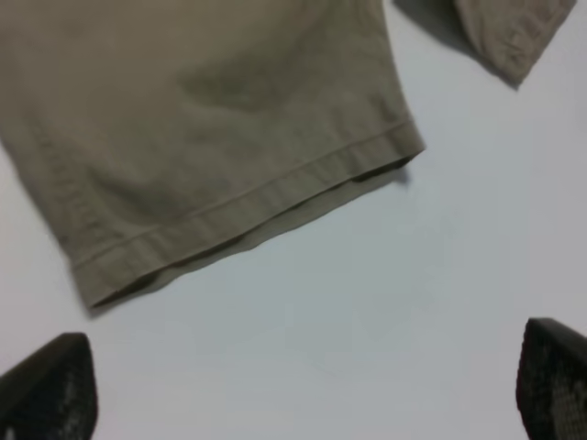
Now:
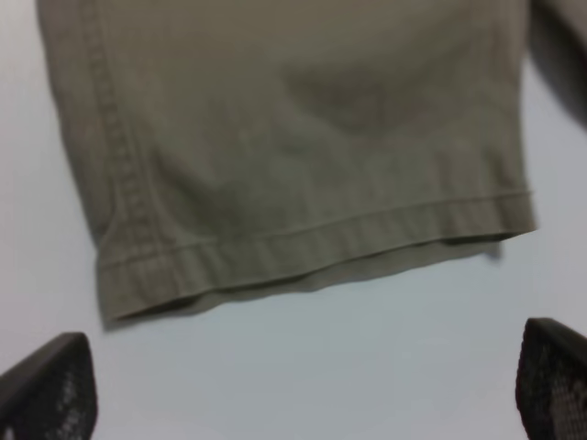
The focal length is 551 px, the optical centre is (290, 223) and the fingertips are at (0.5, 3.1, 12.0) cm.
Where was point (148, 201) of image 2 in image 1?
[95, 209]
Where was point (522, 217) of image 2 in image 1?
[411, 142]
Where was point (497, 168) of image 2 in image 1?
[381, 107]
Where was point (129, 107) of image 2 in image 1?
[62, 141]
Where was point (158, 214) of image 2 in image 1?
[105, 216]
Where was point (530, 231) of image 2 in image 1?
[422, 151]
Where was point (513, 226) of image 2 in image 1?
[406, 152]
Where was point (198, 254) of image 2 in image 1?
[147, 240]
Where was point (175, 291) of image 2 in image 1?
[134, 272]
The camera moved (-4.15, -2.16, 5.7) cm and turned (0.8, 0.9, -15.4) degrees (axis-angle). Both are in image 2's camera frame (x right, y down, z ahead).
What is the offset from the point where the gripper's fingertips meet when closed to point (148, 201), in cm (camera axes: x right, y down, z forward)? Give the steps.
Match in image 1: (95, 209)
Lens distortion: small
Corrected for the turn = (95, 209) rotated by (-0.8, -0.9, 15.4) degrees = (95, 164)
Parallax in x = 95 - 148 = -53 px
Pixels from centre = 95 - 290 = -195 px
Depth = (focal length * move right - pixels from centre * move ahead) / parallax = (551 * (-4.15) - (-195) * 5.7) / (-53) = (-2286.65 - (-1111.5)) / (-53) = -1175.15 / (-53) = 22.2 cm
Right of the camera = (x - centre x) * depth / focal length = (148 - 290) * 22.2 / 551 = -5.7 cm
Down from the camera = (y - centre y) * depth / focal length = (201 - 223) * 22.2 / 551 = -0.9 cm
From the fingertips = (right, down, depth) - fingertips = (-5.7, -0.9, 22.2) - (0.5, 3.1, 12.0) = (-6.2, -4.0, 10.2) cm
Would the fingertips close on that exact spot? no
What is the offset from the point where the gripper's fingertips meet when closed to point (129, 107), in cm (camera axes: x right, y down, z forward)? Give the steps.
Match in image 1: (62, 141)
Lens distortion: small
Corrected for the turn = (62, 141) rotated by (-0.8, -0.9, 15.4) degrees = (82, 89)
Parallax in x = 82 - 129 = -47 px
Pixels from centre = 82 - 290 = -208 px
Depth = (focal length * move right - pixels from centre * move ahead) / parallax = (551 * (-4.15) - (-208) * 5.7) / (-47) = (-2286.65 - (-1185.6)) / (-47) = -1101.05 / (-47) = 23.4 cm
Right of the camera = (x - centre x) * depth / focal length = (129 - 290) * 23.4 / 551 = -6.8 cm
Down from the camera = (y - centre y) * depth / focal length = (107 - 223) * 23.4 / 551 = -4.9 cm
From the fingertips = (right, down, depth) - fingertips = (-6.8, -4.9, 23.4) - (0.5, 3.1, 12.0) = (-7.3, -8.0, 11.4) cm
Would the fingertips close on that exact spot? no
